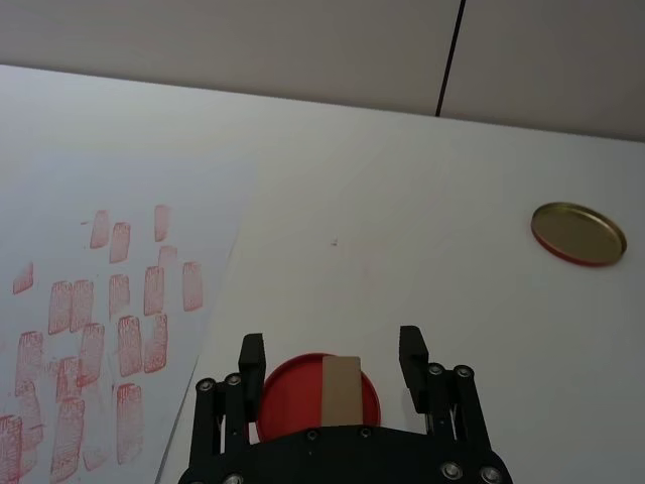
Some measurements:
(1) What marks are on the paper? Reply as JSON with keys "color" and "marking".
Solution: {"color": "red", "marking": "stamped prints"}
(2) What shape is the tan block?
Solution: The tan block is rectangular.
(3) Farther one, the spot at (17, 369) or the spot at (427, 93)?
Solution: the spot at (427, 93)
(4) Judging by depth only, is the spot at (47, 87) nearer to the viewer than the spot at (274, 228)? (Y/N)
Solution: N
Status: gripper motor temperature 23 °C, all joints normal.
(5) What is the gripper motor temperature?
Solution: The gripper motor temperature is 23 °C.
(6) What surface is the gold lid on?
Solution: The gold lid is on a plain white tabletop.
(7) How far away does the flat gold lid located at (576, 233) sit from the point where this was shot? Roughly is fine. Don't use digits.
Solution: thirty-two centimetres
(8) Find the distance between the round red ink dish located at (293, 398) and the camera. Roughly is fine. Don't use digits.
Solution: twenty-two centimetres
